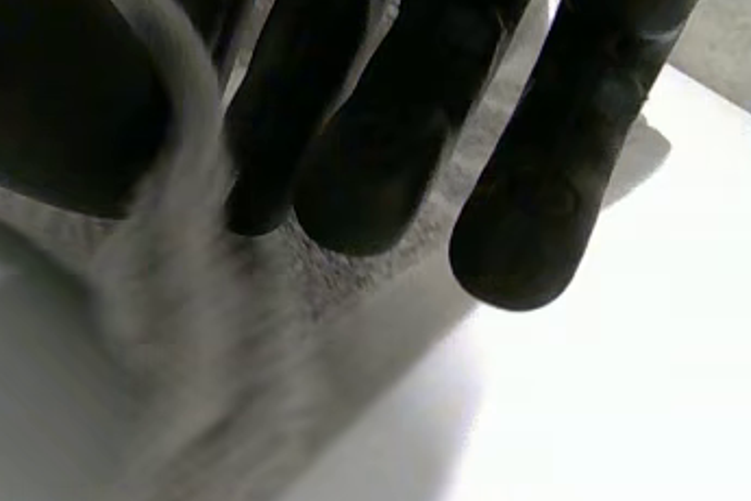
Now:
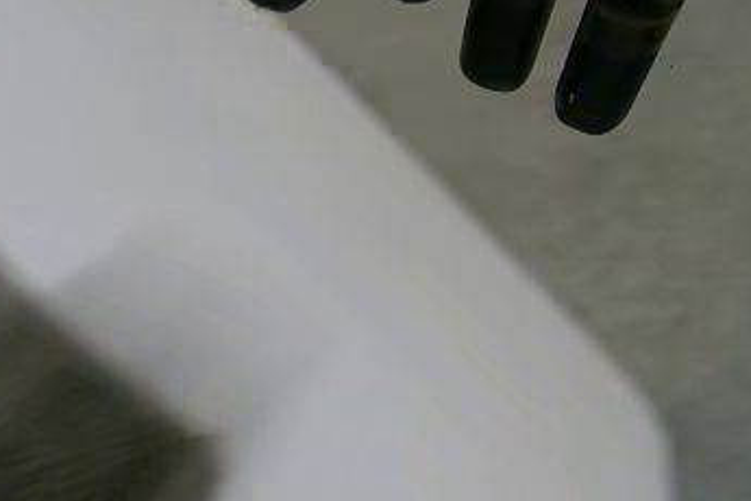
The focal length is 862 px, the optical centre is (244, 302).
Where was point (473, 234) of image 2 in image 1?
out of view
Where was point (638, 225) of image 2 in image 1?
out of view
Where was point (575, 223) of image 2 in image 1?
out of view
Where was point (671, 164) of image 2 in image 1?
out of view
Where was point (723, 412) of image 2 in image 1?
out of view
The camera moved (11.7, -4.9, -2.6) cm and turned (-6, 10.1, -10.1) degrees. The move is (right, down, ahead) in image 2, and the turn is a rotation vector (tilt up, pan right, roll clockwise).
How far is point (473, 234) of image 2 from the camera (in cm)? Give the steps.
In image 1: out of view, so can't triangulate
Depth by eye ≈ 64.0 cm
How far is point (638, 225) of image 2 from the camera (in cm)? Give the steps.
In image 1: out of view, so can't triangulate
Depth by eye ≈ 61.3 cm
